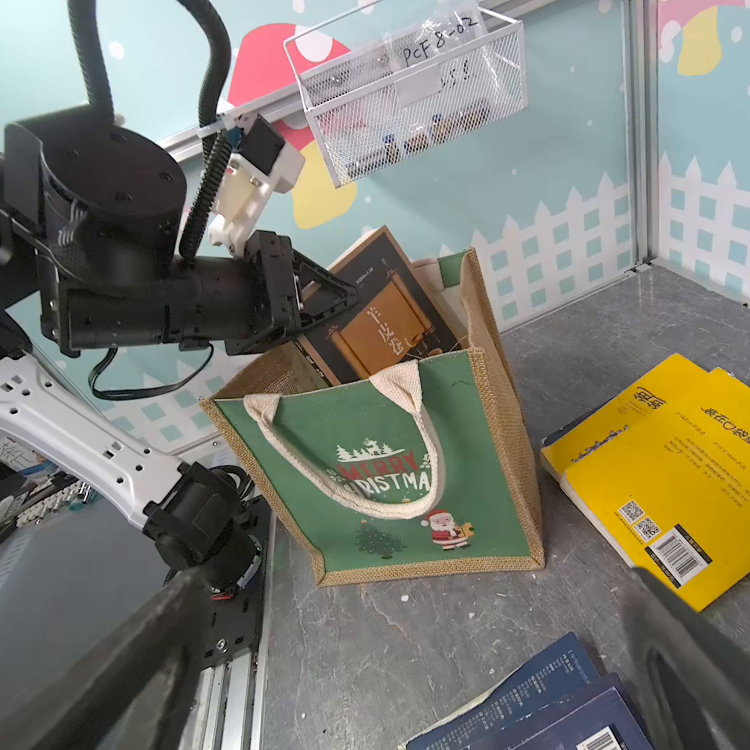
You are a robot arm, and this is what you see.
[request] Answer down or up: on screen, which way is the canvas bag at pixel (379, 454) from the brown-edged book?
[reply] Down
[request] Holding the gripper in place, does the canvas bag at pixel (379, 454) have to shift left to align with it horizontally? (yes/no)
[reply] No
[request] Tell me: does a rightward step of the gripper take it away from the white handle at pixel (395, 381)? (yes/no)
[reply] Yes
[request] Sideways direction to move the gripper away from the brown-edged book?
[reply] Right
